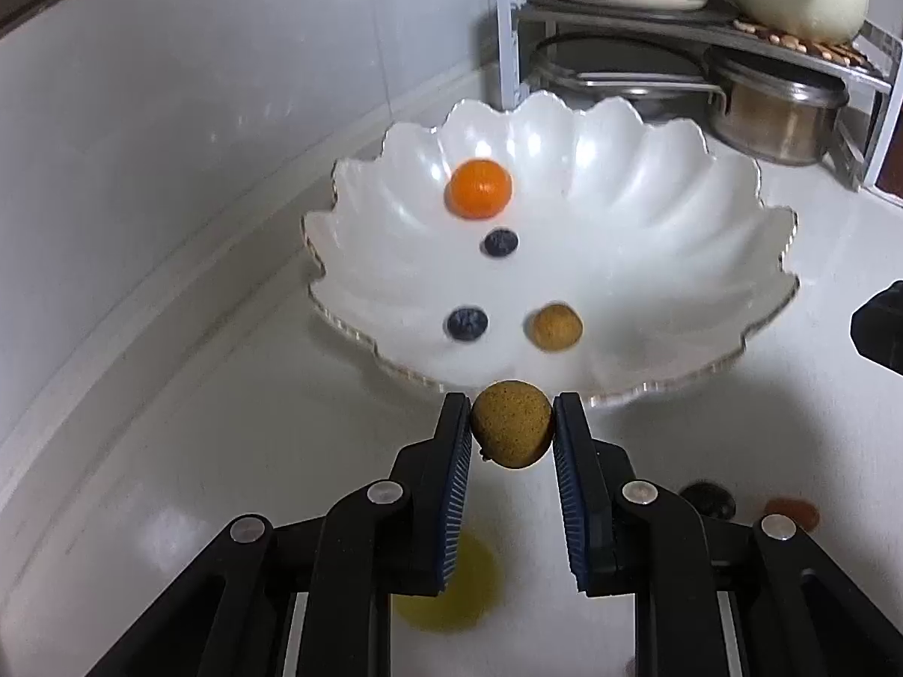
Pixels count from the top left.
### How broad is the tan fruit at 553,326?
2.8cm

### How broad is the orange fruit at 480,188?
4.8cm

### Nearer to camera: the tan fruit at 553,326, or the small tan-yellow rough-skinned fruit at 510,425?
the small tan-yellow rough-skinned fruit

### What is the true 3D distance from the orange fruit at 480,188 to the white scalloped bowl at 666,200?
13.6cm

